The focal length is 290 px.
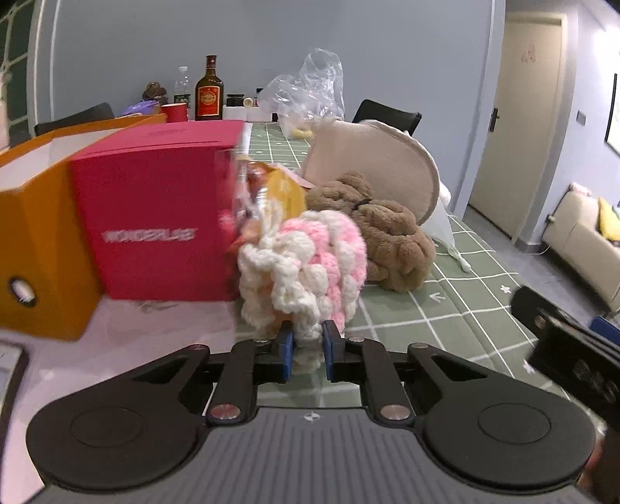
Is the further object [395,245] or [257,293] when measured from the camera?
[395,245]

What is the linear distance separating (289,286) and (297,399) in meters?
0.072

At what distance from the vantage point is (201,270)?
19.1cm

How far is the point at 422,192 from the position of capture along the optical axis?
0.878 feet

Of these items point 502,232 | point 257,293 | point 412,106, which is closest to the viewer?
point 257,293

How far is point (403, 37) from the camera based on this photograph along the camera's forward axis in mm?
903

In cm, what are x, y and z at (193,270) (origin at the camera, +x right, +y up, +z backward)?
(-8.2, -0.7, -19.0)

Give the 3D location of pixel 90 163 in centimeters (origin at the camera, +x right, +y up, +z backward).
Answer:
(-13.4, 5.8, -13.0)

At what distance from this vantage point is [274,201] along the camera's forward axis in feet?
0.698

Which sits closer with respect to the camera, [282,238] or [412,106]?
[282,238]

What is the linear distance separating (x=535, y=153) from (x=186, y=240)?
8.515 ft

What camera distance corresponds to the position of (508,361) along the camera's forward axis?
0.590ft

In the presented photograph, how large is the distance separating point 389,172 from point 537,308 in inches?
8.07

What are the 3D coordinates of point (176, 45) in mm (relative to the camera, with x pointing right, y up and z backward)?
(-499, 792, -770)

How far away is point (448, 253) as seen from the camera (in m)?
0.308

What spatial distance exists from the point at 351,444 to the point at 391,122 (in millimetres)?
807

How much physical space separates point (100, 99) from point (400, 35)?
4.118ft

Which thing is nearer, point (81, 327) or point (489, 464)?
point (489, 464)

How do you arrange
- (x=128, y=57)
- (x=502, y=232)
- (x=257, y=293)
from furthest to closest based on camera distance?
(x=502, y=232)
(x=128, y=57)
(x=257, y=293)

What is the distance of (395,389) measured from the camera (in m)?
0.070

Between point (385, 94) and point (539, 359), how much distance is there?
4.070ft

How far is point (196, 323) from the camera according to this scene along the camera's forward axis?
19.0cm

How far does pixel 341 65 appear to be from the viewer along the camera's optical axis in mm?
876
